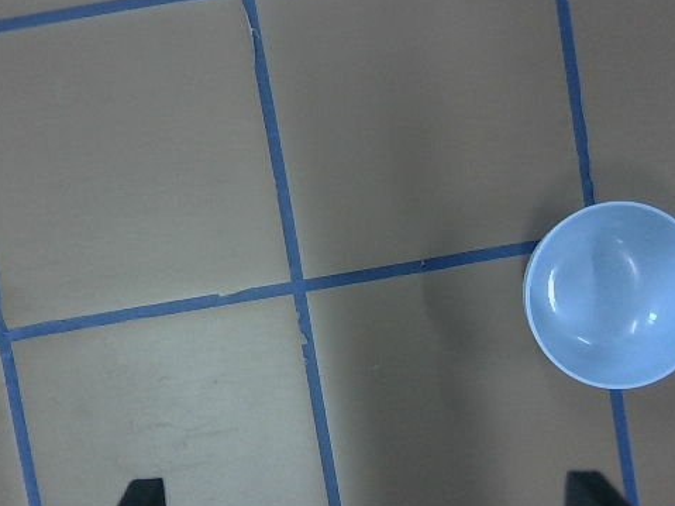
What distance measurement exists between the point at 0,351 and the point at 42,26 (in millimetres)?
259

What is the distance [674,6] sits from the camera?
0.53m

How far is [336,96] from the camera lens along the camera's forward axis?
51.6cm

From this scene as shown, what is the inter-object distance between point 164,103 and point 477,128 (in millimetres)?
248

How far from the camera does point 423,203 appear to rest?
0.52 metres

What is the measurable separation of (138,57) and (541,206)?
34.0cm

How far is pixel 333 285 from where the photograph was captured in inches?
20.57

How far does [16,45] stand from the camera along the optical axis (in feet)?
1.65

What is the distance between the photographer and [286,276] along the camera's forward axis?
52.0 centimetres

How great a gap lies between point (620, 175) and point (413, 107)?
175 millimetres

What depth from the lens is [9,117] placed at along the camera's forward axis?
504 mm

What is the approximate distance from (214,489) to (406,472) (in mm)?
156

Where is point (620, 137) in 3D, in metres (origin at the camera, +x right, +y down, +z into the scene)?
(0.226, -0.092, 0.531)

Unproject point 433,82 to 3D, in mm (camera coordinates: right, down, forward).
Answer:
(75, -135, 520)

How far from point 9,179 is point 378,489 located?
1.264 feet

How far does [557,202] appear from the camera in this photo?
1.744ft

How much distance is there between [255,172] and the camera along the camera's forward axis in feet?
1.69

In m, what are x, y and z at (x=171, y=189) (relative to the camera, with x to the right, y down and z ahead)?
(-0.132, -0.050, 0.513)
